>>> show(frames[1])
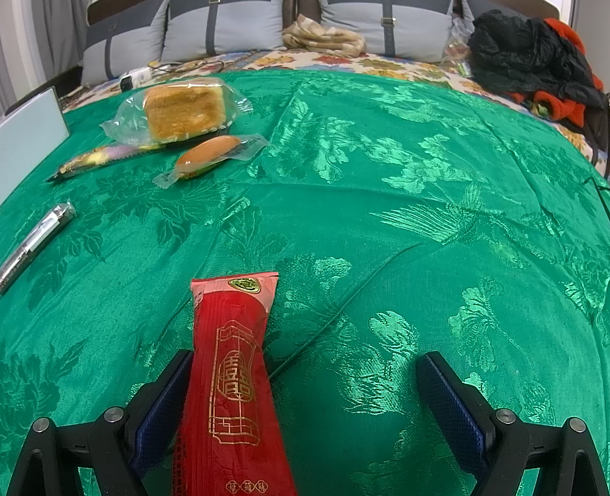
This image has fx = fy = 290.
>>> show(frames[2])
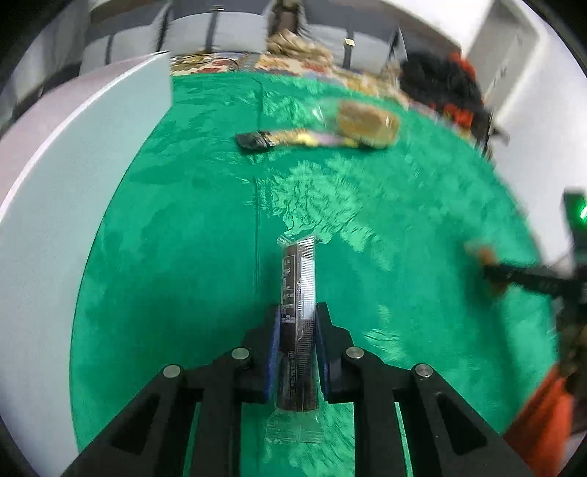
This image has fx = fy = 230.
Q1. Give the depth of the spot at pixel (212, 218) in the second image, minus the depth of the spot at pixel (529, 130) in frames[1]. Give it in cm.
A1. -14 centimetres.

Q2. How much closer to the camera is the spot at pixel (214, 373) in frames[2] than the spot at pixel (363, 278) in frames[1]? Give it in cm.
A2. 8 centimetres.

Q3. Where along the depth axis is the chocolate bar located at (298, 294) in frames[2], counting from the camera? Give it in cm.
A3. Roughly 12 centimetres.

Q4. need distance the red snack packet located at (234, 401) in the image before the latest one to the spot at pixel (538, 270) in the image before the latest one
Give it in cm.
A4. Roughly 19 centimetres.

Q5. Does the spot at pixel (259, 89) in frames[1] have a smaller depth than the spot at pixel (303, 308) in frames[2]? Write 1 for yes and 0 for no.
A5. 0

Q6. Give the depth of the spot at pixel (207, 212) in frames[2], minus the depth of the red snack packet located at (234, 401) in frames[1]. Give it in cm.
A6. 11 centimetres.

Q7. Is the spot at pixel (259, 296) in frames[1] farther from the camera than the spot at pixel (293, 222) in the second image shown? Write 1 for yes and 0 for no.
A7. 0

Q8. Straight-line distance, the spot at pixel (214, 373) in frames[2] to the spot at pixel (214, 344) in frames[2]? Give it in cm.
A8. Roughly 8 centimetres.

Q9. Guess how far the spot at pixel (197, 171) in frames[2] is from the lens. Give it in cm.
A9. Roughly 20 centimetres.

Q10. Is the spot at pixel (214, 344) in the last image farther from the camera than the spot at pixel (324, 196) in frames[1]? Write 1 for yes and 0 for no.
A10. 0

